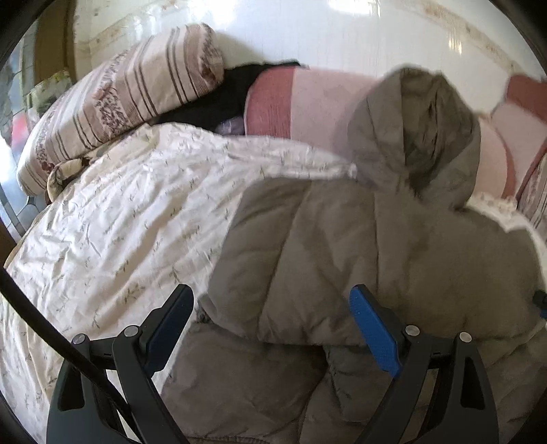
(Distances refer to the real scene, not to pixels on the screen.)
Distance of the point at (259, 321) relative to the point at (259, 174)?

That's roughly 11 inches.

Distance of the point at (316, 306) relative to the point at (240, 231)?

That's roughly 3 inches.

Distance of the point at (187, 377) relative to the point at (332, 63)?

That's roughly 29 inches.

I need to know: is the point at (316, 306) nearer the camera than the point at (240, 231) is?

Yes

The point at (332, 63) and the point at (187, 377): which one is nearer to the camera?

The nearer one is the point at (187, 377).

